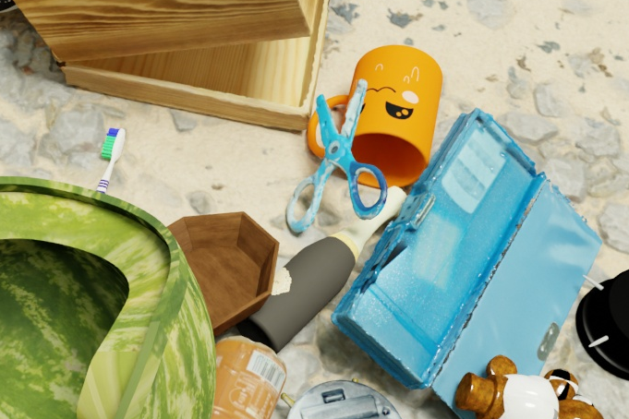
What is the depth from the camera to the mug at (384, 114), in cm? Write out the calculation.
Opposite edges: (408, 45), (362, 162)
Physical size across the view ~ 11.0 cm
Apparent size = sqrt((408 - 362)**2 + (162 - 45)**2) = 126 px
Focal length ~ 850 px
Depth = focal length * physical size / apparent size = 850 * 11.0 / 126 = 74.2 cm
